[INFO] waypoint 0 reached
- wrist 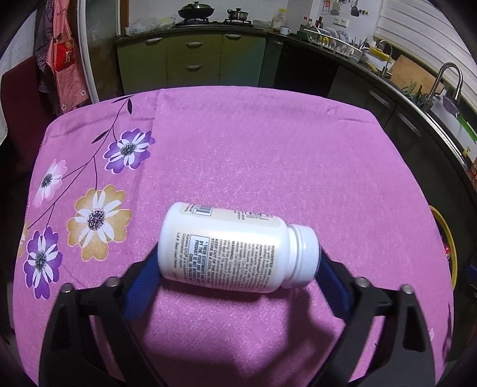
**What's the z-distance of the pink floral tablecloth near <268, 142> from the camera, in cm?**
19cm

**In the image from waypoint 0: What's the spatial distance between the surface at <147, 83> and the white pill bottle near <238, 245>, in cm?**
169cm

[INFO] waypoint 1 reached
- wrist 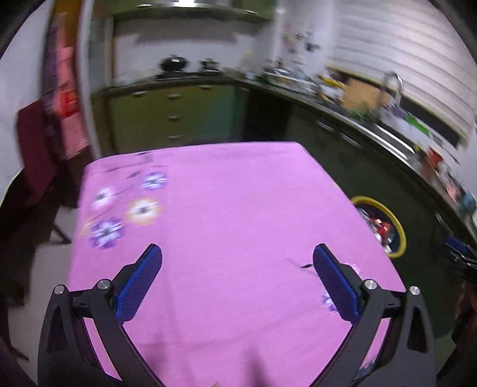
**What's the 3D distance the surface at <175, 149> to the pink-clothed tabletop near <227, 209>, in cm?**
23cm

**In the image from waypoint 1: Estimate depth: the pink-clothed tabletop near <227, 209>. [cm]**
34cm

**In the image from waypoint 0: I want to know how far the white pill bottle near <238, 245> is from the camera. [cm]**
8cm

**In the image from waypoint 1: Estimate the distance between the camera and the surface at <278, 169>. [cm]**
45cm

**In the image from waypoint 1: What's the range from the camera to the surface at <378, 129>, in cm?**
88cm

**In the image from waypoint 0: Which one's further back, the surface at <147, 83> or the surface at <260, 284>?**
the surface at <147, 83>

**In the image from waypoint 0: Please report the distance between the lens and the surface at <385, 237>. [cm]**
14cm

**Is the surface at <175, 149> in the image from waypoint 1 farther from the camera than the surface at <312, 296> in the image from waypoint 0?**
yes

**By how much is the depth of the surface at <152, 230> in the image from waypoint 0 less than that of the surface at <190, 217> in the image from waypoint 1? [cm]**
19cm

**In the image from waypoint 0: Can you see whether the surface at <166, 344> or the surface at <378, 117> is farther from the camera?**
the surface at <378, 117>

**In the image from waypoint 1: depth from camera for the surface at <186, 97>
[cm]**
154cm

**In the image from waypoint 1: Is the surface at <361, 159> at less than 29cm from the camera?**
no

